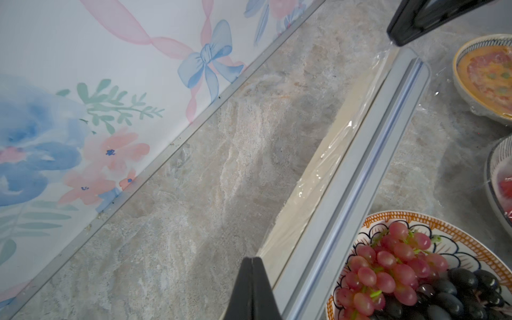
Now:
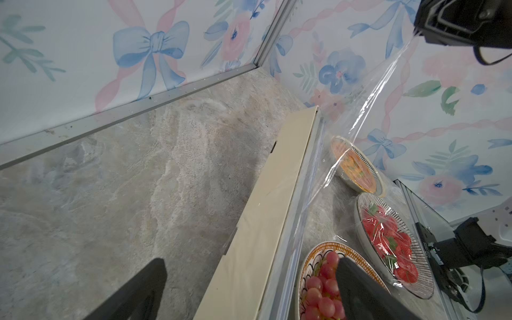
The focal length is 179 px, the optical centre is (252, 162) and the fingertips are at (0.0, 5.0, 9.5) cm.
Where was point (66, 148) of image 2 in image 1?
[177, 153]
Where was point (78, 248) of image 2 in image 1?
[187, 209]
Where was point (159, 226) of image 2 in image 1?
[225, 196]
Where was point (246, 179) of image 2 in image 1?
[298, 149]
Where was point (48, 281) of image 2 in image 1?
[177, 224]
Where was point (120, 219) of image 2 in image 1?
[204, 192]
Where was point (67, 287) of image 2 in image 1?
[184, 228]
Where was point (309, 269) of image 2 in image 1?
[362, 237]
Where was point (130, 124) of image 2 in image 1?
[206, 126]
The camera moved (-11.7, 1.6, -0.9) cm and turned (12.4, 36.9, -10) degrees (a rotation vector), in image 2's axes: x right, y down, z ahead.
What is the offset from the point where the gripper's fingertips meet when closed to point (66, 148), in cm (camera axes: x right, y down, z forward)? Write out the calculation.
In image 1: (177, 153)
Lens distortion: small
Corrected for the turn = (177, 153) rotated by (-12.4, -36.9, 10) degrees = (-52, 162)
Disparity in x = -52 − 66 = -118 px
Pixels from centre = -52 − 252 = -304 px
Depth = (focal length × move right − pixels from centre × move ahead) / disparity = (179 × (-11.7) − (-304) × (-0.9)) / (-118) = (-2094.3 − 273.6) / (-118) = -2367.9 / (-118) = 20.1 cm
Right of the camera = (x − centre x) × depth / focal length = (66 − 252) × 20.1 / 179 = -20.9 cm
Down from the camera = (y − centre y) × depth / focal length = (148 − 162) × 20.1 / 179 = -1.6 cm
Offset = (right, down, depth) − fingertips = (-20.9, -1.6, 20.1) − (0.0, 5.0, 9.5) = (-20.9, -6.6, 10.6) cm
Between the fingers? no
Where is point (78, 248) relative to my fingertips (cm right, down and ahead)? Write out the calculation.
In image 1: (187, 209)
Lens distortion: small
Corrected for the turn = (187, 209) rotated by (-12.4, -36.9, 10) degrees = (-75, 274)
Disparity in x = -75 − 78 = -153 px
Pixels from centre = -75 − 252 = -327 px
Depth = (focal length × move right − pixels from centre × move ahead) / disparity = (179 × (-11.7) − (-327) × (-0.9)) / (-153) = (-2094.3 − 294.3) / (-153) = -2388.6 / (-153) = 15.6 cm
Right of the camera ≈ -15.2 cm
Down from the camera ≈ 7.0 cm
Offset = (right, down, depth) − fingertips = (-15.2, 7.0, 15.6) − (0.0, 5.0, 9.5) = (-15.2, 2.0, 6.1) cm
Between the fingers? no
